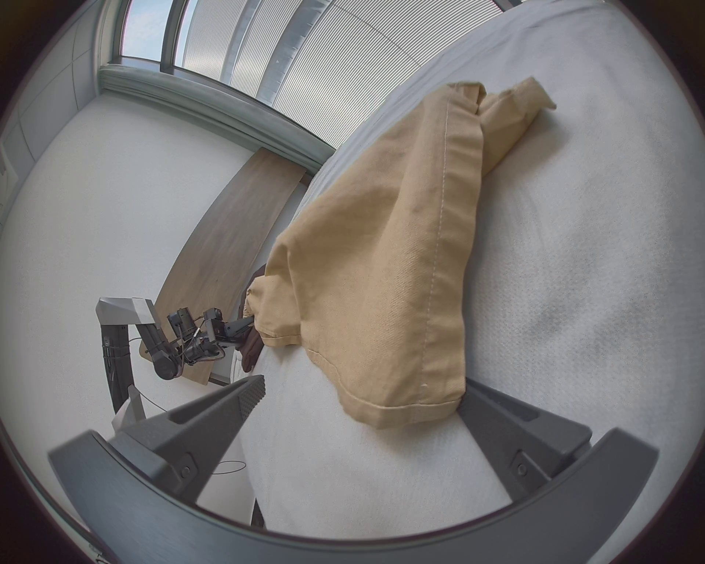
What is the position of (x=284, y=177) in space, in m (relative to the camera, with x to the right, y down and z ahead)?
(-0.476, -0.732, 1.180)

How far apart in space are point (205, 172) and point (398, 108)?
1.259m

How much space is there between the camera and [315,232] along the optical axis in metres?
0.174

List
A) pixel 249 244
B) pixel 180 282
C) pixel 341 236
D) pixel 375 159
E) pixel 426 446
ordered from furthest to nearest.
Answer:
pixel 249 244 → pixel 180 282 → pixel 341 236 → pixel 375 159 → pixel 426 446

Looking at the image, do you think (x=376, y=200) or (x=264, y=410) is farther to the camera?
(x=264, y=410)

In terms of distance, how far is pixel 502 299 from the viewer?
0.242 ft

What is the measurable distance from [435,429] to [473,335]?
0.161ft

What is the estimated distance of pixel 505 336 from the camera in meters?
0.067

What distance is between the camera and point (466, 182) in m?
0.078

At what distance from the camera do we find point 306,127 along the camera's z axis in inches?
41.92

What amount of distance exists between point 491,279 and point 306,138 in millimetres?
1408

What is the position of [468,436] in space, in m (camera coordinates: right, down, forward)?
(0.050, 0.066, 0.060)

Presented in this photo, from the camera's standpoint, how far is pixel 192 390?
66.2 centimetres

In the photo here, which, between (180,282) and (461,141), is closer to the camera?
(461,141)

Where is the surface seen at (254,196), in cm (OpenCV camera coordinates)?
(-61.3, -53.4, 105.2)

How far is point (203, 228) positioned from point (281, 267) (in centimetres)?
98.9

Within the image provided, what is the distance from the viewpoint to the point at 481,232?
0.312 ft

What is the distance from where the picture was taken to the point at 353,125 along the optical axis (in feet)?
3.321

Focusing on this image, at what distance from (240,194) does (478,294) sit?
1311mm

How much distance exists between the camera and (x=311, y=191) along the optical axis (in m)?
0.929

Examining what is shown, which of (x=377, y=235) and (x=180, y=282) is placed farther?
(x=180, y=282)

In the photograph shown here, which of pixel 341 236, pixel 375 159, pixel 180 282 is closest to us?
pixel 375 159

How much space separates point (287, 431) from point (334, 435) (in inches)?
3.85
